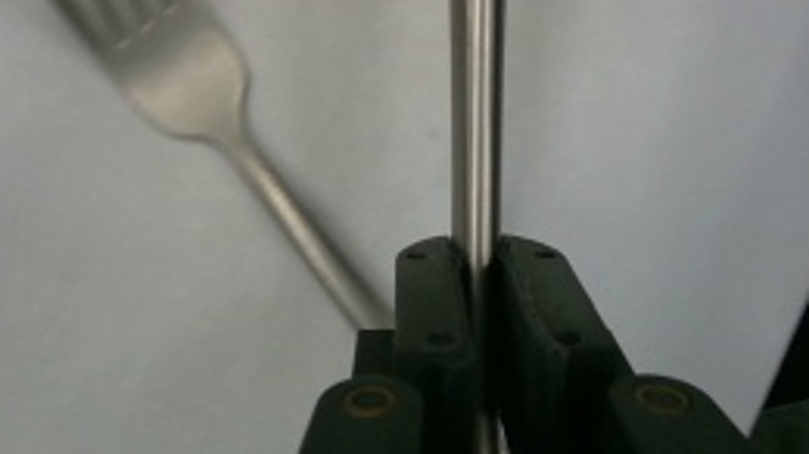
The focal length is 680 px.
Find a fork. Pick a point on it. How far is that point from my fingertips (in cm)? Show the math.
Where the fingertips would meet: pixel (477, 291), depth ~ 11.4 cm
Fork: pixel (147, 26), depth ~ 13.9 cm
Forward = object depth - fingertip depth = 13.9 - 11.4 = 2.5 cm
Right of the fingertips ~ -6.6 cm
Down from the fingertips ~ -5.3 cm
Total distance = sqrt(forward**2 + right**2 + down**2) = sqrt(2.5**2 + (-6.6)**2 + (-5.3)**2) = 8.8 cm
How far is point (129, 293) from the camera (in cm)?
13.8
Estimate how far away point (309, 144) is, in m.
0.141
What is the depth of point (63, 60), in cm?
13.8
